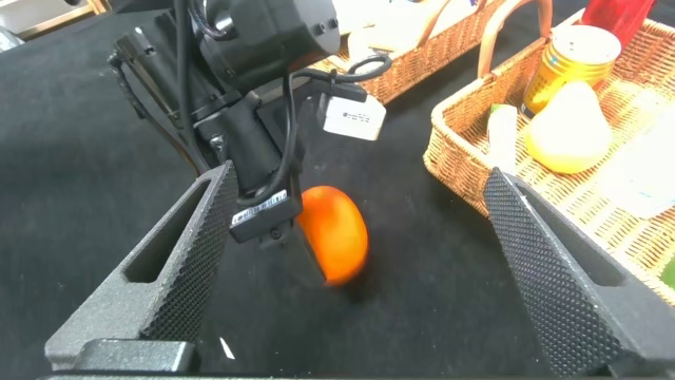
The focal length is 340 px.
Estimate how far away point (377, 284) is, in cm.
31.3
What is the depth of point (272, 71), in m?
0.204
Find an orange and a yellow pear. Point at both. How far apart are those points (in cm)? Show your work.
Orange: at (331, 222), depth ~ 27.5 cm
Yellow pear: at (567, 138), depth ~ 32.7 cm
Offset across the image ~ 23.9 cm
Depth offset = 32.7 - 27.5 = 5.2 cm
Distance = sqrt(offset across the image**2 + depth offset**2) = sqrt(23.9**2 + 5.2**2) = 24.5 cm
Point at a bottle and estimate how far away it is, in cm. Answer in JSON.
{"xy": [617, 16], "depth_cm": 34.8}
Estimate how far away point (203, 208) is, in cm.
10.1
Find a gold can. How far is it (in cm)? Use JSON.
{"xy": [582, 52], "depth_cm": 33.0}
